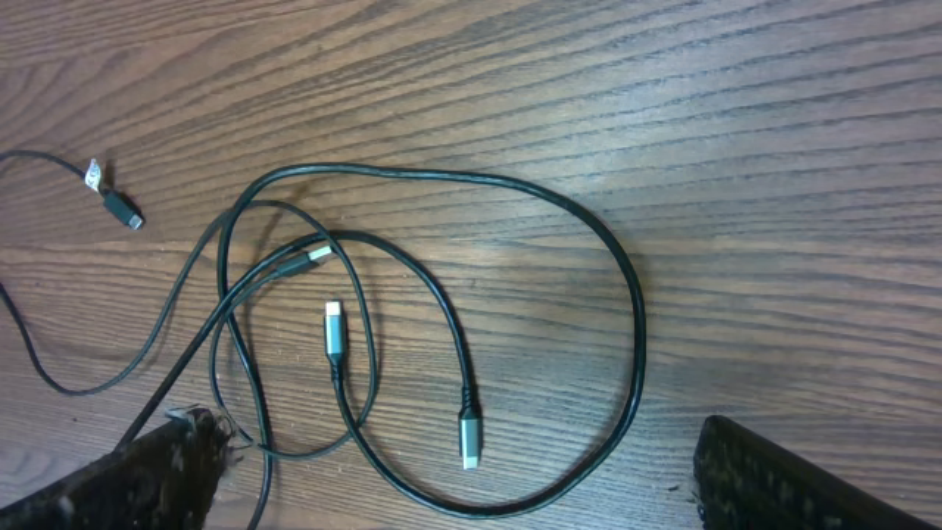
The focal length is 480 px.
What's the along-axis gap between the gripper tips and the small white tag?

About 219 millimeters

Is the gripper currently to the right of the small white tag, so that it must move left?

Yes

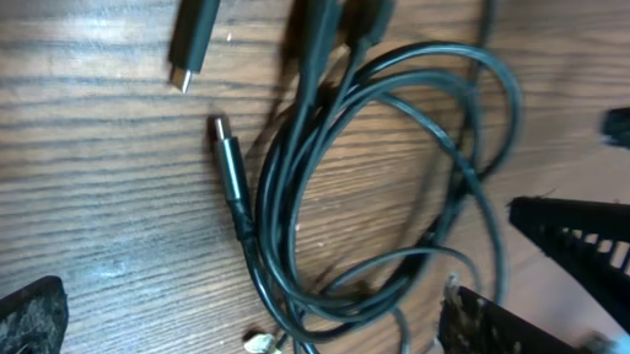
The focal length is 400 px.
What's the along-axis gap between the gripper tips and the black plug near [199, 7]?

About 56 millimeters

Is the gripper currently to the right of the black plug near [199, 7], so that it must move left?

Yes

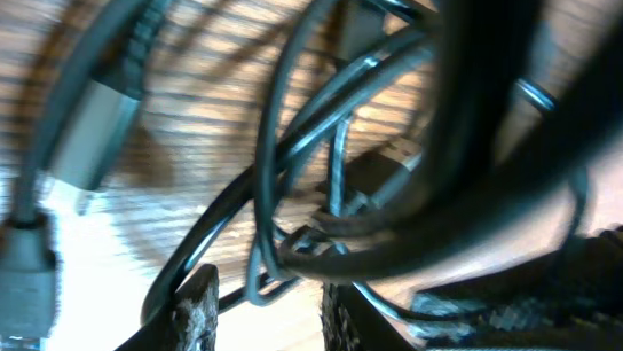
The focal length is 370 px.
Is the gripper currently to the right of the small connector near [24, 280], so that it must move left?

Yes

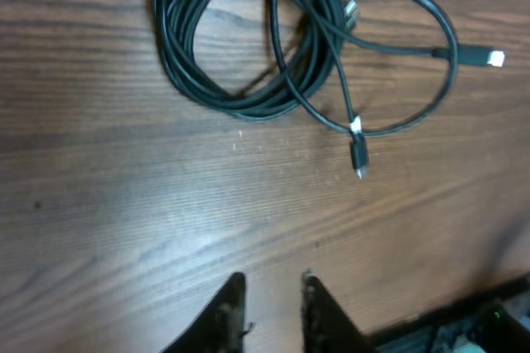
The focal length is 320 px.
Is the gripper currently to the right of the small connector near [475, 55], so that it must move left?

No

